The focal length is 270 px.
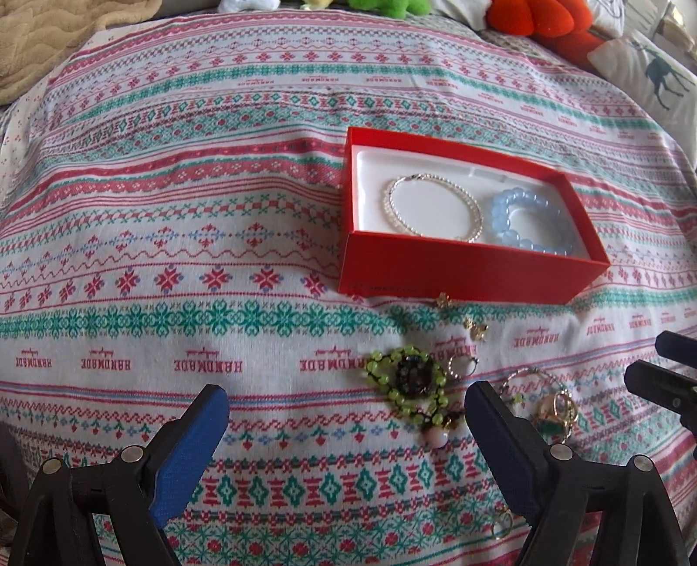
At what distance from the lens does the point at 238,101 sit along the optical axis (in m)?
0.24

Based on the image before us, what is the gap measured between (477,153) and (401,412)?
0.601 feet

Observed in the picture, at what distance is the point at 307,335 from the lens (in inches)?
6.72

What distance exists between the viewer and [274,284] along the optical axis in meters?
0.17

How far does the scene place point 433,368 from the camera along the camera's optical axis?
0.565 ft

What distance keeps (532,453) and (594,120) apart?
553mm

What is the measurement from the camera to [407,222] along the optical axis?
18.1 centimetres

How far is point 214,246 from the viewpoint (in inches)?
7.07

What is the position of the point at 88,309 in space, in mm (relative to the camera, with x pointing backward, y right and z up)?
(-150, -164, -11)

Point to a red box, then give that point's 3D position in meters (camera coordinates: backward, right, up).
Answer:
[471,274], at (-0.173, 0.070, 0.010)

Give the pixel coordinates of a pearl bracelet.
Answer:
(435, 207)

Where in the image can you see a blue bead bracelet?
(529, 220)

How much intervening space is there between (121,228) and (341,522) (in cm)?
22.5

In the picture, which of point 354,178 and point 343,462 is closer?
point 343,462

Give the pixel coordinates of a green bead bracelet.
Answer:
(407,379)

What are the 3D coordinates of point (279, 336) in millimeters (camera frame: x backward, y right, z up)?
(-168, -37, -24)

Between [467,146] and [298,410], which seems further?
[467,146]

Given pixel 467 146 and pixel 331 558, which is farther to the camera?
pixel 467 146

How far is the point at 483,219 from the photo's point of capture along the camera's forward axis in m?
0.19

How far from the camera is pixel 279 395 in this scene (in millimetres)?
159

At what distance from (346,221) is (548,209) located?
0.16 metres
